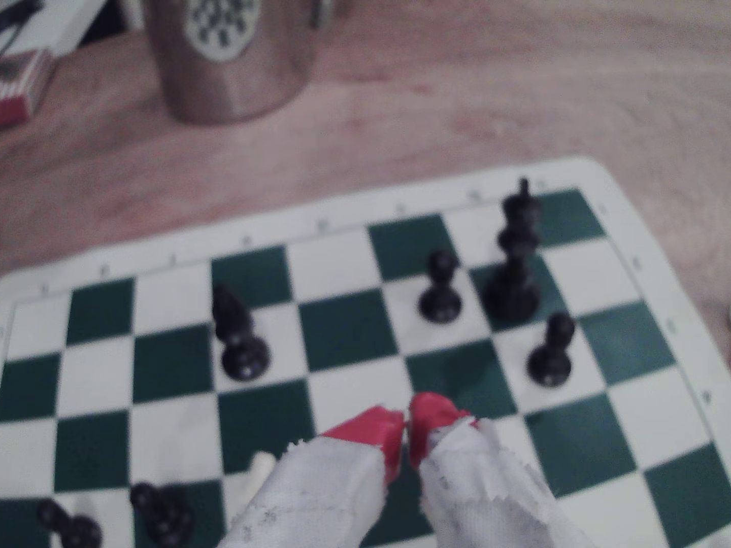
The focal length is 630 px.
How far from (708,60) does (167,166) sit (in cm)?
41.8

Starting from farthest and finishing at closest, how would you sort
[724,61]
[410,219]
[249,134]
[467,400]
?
[724,61] → [249,134] → [410,219] → [467,400]

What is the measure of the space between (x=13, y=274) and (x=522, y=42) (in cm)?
37.2

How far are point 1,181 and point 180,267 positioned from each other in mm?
189

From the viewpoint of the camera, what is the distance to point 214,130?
0.365 m

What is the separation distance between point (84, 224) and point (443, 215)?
0.637 ft

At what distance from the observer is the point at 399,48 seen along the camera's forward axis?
41.8 cm

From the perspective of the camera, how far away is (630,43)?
1.384 feet

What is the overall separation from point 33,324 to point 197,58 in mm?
176

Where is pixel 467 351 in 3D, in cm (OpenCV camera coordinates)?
(4.0, 3.1, 24.4)

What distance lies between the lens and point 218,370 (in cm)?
24.6

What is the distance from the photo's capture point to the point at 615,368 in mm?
231

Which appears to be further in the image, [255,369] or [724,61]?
[724,61]

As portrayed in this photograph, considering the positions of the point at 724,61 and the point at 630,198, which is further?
the point at 724,61

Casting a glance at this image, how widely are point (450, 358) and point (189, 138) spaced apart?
0.217 metres

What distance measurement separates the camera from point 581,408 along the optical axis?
22.1 centimetres

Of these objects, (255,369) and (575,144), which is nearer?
(255,369)

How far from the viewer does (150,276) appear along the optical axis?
0.937 ft

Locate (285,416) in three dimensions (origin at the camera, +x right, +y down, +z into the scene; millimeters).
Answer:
(-30, 53, 230)

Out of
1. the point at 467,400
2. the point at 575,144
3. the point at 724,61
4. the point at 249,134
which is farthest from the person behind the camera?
the point at 724,61

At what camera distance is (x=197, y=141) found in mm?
359

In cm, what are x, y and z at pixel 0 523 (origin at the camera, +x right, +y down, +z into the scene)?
(-15.0, 10.3, 19.6)

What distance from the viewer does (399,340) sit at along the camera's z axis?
0.820ft
